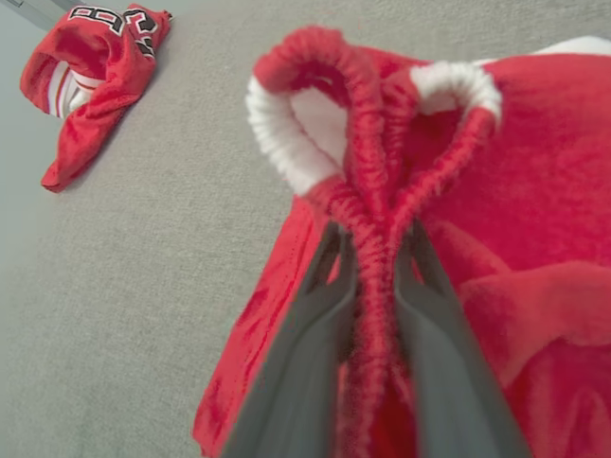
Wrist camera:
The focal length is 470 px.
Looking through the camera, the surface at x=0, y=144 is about 36 inches away.
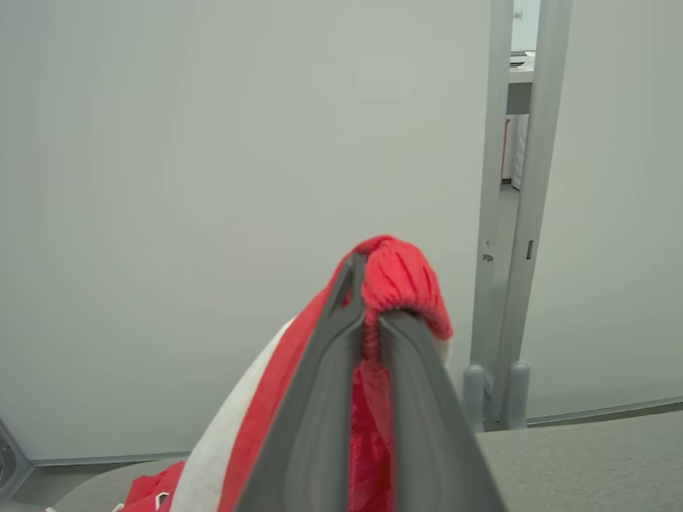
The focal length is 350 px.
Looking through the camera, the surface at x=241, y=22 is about 17 inches away.
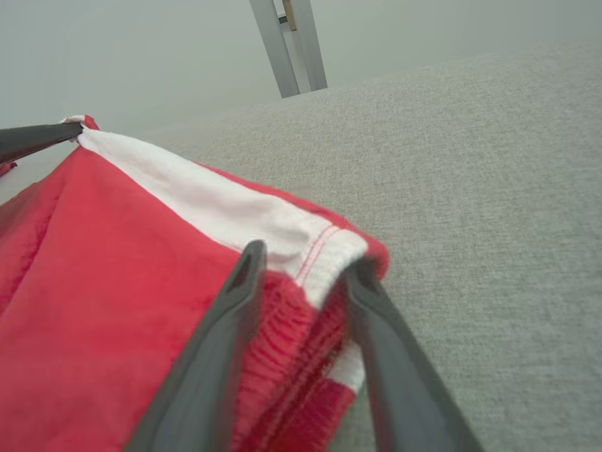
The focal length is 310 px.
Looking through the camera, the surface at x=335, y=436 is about 4 inches away.
